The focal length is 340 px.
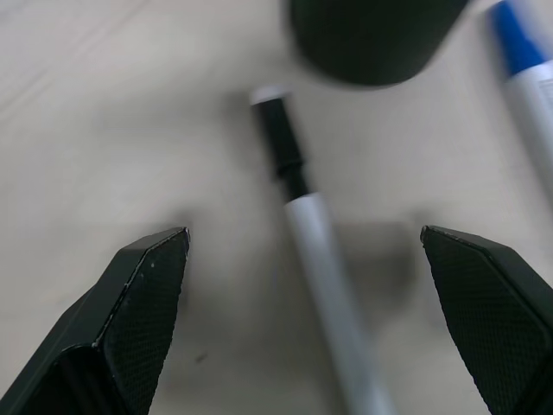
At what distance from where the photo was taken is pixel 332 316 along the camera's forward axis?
9.7cm

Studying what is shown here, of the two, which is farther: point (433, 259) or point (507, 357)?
point (433, 259)

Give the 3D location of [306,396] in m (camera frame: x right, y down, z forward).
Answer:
(0.009, 0.055, 0.098)

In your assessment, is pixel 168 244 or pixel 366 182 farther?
pixel 366 182

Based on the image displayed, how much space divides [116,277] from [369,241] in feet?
0.24

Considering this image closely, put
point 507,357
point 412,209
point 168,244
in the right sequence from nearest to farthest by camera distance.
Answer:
point 507,357 < point 168,244 < point 412,209

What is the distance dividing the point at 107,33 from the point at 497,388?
6.70 inches

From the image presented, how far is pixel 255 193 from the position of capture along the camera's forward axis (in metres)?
0.12

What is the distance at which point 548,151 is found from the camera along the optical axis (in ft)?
0.36

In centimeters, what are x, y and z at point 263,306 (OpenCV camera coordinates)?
(-0.4, 3.1, 10.7)

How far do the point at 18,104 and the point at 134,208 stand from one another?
7.0cm

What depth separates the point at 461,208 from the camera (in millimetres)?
113

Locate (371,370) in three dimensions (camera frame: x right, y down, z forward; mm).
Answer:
(26, 45, 93)

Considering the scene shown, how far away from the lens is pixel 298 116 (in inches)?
4.69

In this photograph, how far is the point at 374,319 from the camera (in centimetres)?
10.4

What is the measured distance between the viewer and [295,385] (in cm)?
9.9

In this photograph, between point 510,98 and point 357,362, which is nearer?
point 357,362

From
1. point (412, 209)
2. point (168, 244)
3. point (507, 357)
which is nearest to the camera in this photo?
point (507, 357)

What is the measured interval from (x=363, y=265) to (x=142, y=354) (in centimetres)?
6.8

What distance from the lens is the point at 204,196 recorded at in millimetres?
115

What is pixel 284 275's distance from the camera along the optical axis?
0.359 ft

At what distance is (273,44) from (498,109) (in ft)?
0.29

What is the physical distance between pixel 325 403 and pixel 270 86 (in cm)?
10.6
